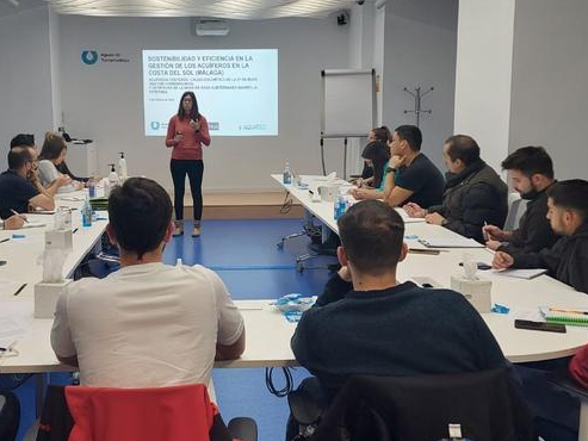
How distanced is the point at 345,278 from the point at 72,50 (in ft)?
32.0

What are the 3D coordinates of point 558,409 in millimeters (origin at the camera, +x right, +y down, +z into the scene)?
(877, 631, 2549)

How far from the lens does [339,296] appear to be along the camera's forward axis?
7.93 feet

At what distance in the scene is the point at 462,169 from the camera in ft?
17.3

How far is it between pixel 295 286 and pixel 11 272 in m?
3.06

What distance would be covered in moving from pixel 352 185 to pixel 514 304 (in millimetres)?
4478

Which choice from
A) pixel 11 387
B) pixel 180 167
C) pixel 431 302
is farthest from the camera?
pixel 180 167

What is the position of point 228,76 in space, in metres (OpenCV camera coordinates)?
(-1.04, -2.28, 11.40)

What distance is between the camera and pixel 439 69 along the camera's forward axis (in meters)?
10.6

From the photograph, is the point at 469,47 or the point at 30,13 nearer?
the point at 469,47

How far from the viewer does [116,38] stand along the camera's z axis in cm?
1105

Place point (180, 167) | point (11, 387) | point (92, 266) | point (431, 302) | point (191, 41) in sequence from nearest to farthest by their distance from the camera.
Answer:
point (431, 302)
point (11, 387)
point (92, 266)
point (180, 167)
point (191, 41)

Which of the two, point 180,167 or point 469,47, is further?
point 180,167

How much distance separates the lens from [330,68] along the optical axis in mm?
11699

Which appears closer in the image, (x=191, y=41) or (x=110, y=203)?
(x=110, y=203)

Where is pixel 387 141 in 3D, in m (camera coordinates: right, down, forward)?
(0.98, -0.85, 7.87)

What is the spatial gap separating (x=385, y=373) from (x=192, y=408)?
49 cm

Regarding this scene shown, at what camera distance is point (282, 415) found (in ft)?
11.9

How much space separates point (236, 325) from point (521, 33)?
4.33m

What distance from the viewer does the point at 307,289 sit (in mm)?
5999

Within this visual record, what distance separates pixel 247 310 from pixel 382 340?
1057 millimetres

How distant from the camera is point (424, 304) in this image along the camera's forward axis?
187 centimetres

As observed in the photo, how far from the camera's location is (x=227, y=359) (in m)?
2.26
